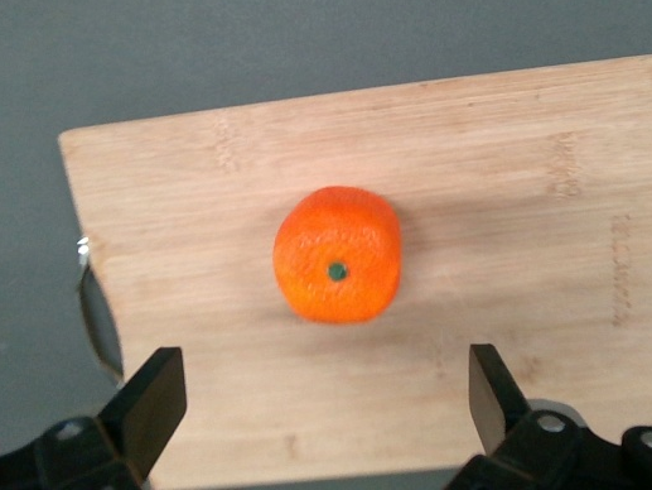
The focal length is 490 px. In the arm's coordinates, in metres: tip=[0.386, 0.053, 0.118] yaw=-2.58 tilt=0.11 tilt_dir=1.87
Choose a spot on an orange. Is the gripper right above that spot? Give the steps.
Orange: at (337, 244)
Going straight down, the gripper lands at: (340, 300)
Gap right in the image ≈ -0.001 m
Gap up in the image ≈ 0.027 m
Image right, in the arm's axes = (cos(yaw), sin(yaw)) = (cos(-2.58), sin(-2.58)) = (-0.846, -0.533)
Image up, in the arm's axes = (-sin(yaw), cos(yaw)) = (0.533, -0.846)
Move = gap right × image right + gap up × image up = -0.001 × (-0.846, -0.533) + 0.027 × (0.533, -0.846) = (0.015, -0.022) m
New position = tip + move = (0.386, 0.053) + (0.015, -0.022) = (0.401, 0.031) m
Distance to move = √(0.015² + (-0.022)²) = 0.027 m
Lined up (within 0.02 m)? 0.027 ≥ 0.02, so no
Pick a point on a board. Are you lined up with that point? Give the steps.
Board: at (522, 179)
Going straight down, the gripper lands at: (340, 300)
Gap right in the image ≈ 0.098 m
Gap up in the image ≈ 0.046 m
Image right, in the arm's axes = (cos(yaw), sin(yaw)) = (cos(-2.58), sin(-2.58)) = (-0.846, -0.533)
Image up, in the arm's axes = (-sin(yaw), cos(yaw)) = (0.533, -0.846)
Move = gap right × image right + gap up × image up = 0.098 × (-0.846, -0.533) + 0.046 × (0.533, -0.846) = (-0.058, -0.091) m
New position = tip + move = (0.386, 0.053) + (-0.058, -0.091) = (0.328, -0.038) m
Distance to move = √((-0.058)² + (-0.091)²) = 0.108 m
Lined up (within 0.02 m)? 0.108 ≥ 0.02, so no
